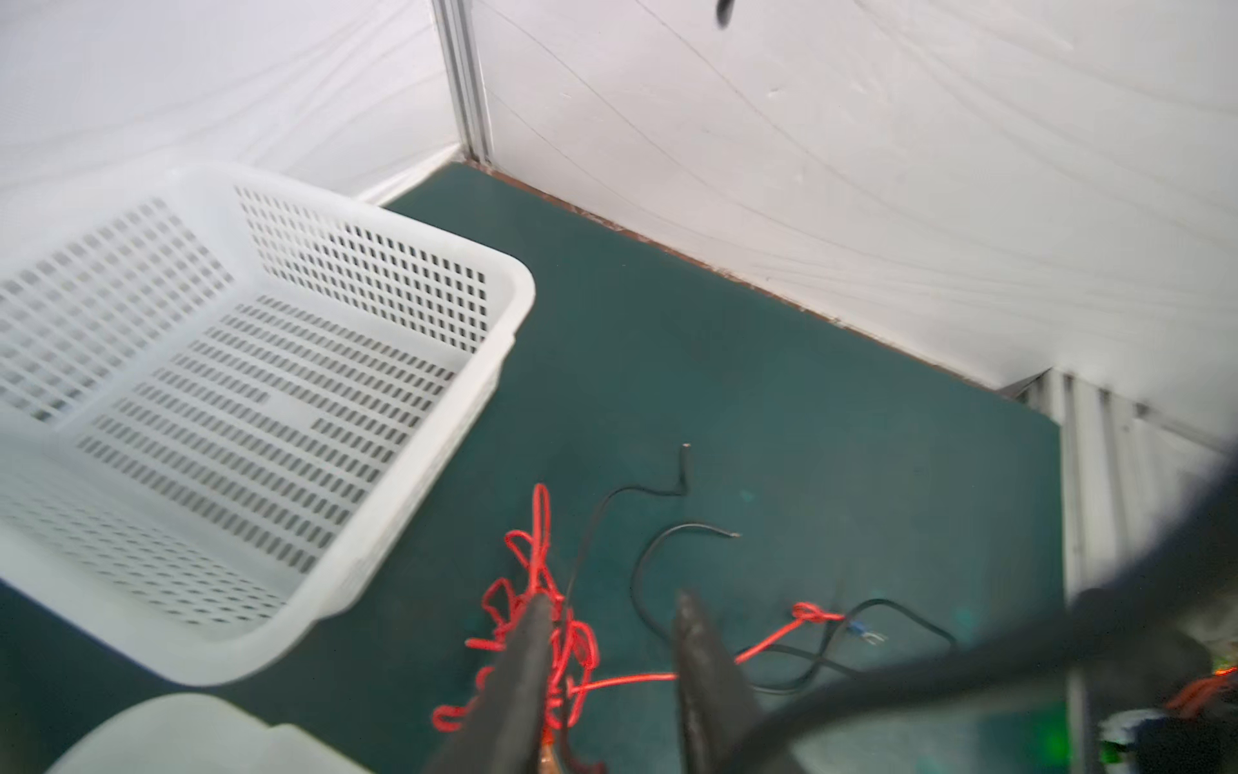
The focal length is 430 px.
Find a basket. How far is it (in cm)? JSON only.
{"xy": [255, 345], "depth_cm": 38.3}
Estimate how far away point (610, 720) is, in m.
0.251
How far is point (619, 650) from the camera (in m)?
0.272
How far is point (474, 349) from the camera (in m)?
0.380
